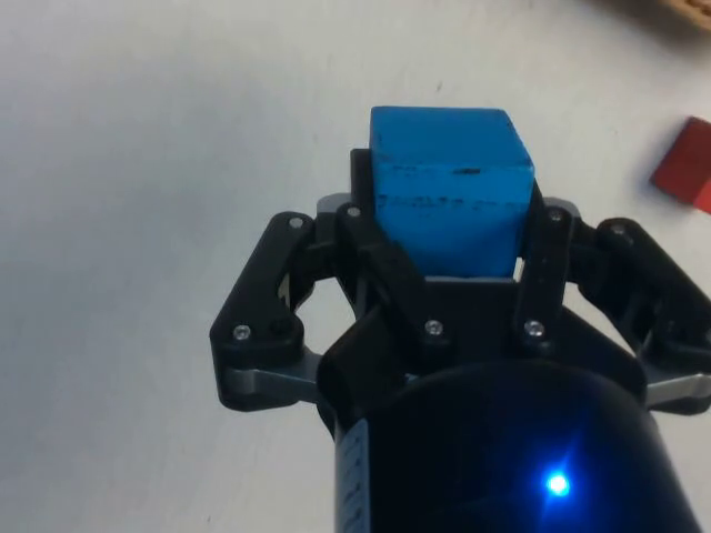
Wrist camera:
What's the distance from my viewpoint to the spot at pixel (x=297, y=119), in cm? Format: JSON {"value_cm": 40.6}
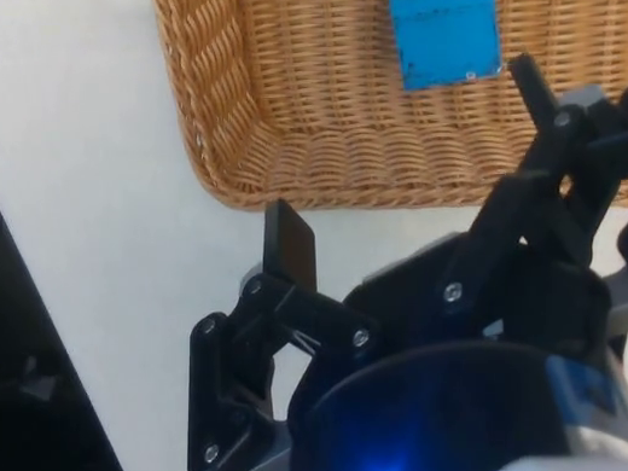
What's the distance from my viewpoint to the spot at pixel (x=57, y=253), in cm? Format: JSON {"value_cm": 56.6}
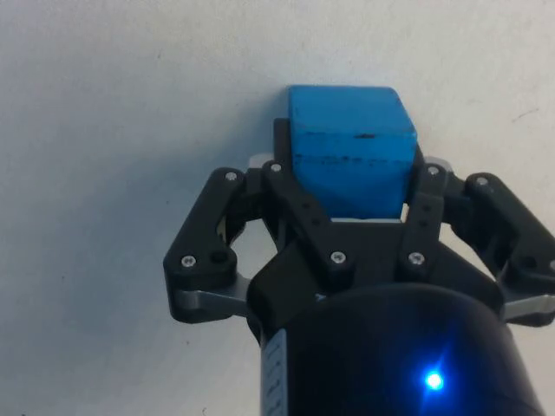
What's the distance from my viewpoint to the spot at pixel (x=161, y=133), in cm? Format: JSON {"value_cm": 26.6}
